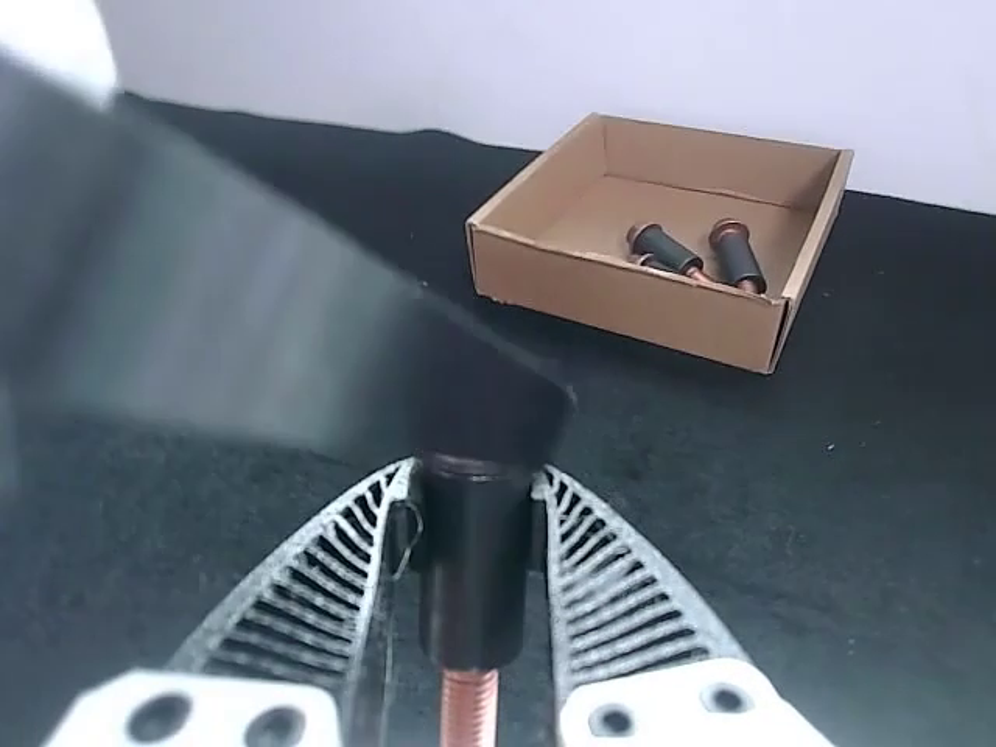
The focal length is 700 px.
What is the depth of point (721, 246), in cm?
35.3
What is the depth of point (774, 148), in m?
0.384
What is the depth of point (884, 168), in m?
0.406
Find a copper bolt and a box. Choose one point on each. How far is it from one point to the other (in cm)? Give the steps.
Copper bolt: at (469, 724), depth ≈ 12.6 cm
Box: at (696, 167), depth ≈ 41.2 cm
Offset in the image plane ≈ 21.6 cm
Depth offset = 41.2 − 12.6 = 28.6 cm
Straight-line distance = √(offset in the image plane² + depth offset²) = √(21.6² + 28.6²) = 35.8 cm
